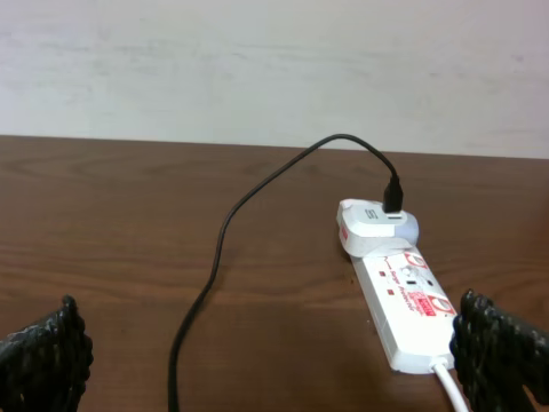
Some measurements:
How far back from the lens is the point at (x=244, y=255)?
A. 21.2 cm B. 37.2 cm
Answer: B
closest to cam between the point at (x=246, y=144) and the point at (x=105, y=37)?
A. the point at (x=246, y=144) B. the point at (x=105, y=37)
Answer: B
Which one is more distant from the lens: the point at (x=525, y=382) or the point at (x=544, y=100)?
A. the point at (x=544, y=100) B. the point at (x=525, y=382)
Answer: A
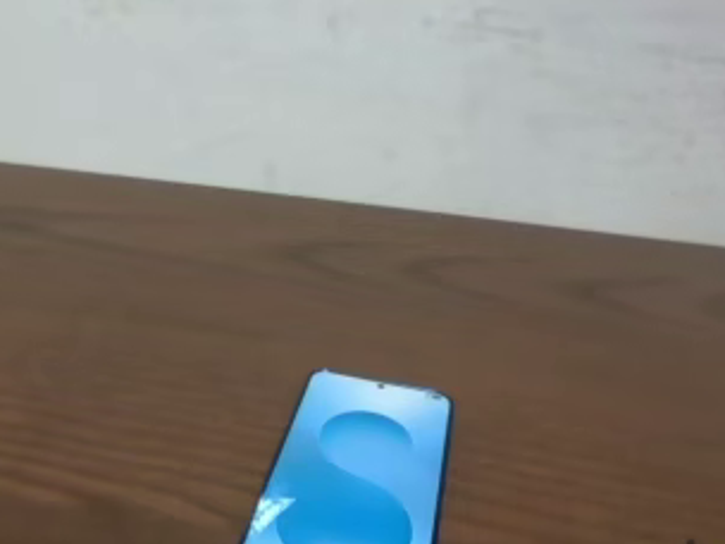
How far back from the lens is the point at (x=723, y=101)?
A. 93.8 cm B. 58.5 cm C. 150.5 cm
Answer: B
closest to cam between the point at (x=680, y=301) and the point at (x=411, y=471)?
A. the point at (x=680, y=301) B. the point at (x=411, y=471)
Answer: B
Which one is more distant from the lens: the point at (x=628, y=337) or the point at (x=571, y=399)?
A. the point at (x=628, y=337) B. the point at (x=571, y=399)
Answer: A
